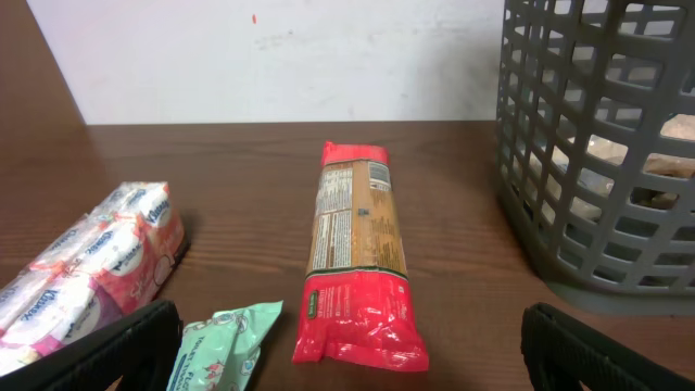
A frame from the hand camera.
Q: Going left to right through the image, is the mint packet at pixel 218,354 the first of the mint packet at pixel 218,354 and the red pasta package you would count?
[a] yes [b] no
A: a
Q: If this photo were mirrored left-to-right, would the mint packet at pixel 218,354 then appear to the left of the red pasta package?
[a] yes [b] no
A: b
